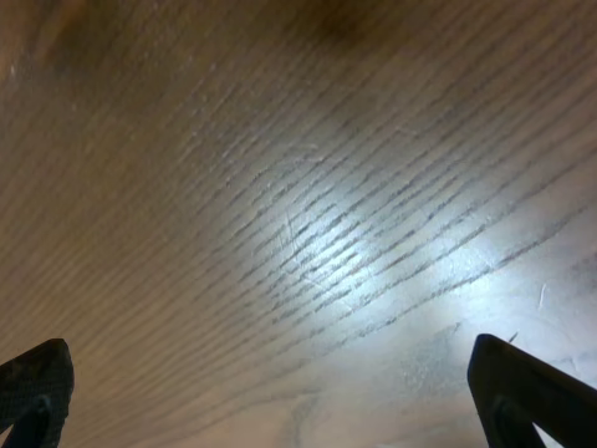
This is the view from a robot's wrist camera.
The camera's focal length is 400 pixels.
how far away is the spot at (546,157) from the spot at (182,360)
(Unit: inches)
6.7
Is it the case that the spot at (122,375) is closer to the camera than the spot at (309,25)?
No
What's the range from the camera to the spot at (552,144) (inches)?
5.3
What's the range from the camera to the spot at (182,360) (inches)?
7.5
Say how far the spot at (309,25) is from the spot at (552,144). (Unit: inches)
3.4
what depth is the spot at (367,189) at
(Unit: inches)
5.7
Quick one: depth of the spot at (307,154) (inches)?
5.5
